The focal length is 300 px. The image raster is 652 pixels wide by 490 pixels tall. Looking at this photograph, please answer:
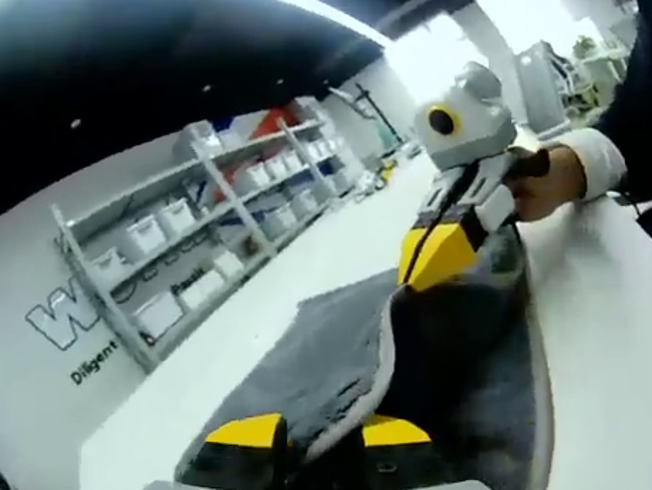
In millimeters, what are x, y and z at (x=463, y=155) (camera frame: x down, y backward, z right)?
(-77, -225, 114)

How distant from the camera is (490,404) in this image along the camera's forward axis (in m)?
0.141

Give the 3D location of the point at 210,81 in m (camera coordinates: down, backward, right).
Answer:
(-1.994, -3.037, -1.324)

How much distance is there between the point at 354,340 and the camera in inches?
12.07

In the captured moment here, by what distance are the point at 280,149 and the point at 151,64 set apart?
2638 mm

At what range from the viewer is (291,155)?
152.25 inches

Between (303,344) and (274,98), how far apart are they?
205.23 inches

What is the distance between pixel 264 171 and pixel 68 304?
8.224 ft

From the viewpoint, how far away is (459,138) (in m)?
0.213

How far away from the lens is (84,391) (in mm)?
1618

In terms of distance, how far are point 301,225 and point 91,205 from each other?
2.355m

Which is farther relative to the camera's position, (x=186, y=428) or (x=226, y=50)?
(x=226, y=50)

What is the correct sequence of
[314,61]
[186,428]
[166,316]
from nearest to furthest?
1. [186,428]
2. [166,316]
3. [314,61]

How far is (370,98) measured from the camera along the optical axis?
2295mm

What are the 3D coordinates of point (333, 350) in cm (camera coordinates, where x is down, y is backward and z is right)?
(11.2, -31.0, 0.8)

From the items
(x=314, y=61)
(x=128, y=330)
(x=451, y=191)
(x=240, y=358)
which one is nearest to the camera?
(x=451, y=191)

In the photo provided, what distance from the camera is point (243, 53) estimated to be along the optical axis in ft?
9.724

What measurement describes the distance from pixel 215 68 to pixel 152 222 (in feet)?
6.659

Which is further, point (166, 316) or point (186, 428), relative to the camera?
point (166, 316)

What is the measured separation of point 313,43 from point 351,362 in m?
4.682

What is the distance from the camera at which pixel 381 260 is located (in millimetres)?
496

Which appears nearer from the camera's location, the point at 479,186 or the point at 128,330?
the point at 479,186

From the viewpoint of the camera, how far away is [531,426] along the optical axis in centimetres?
10.9
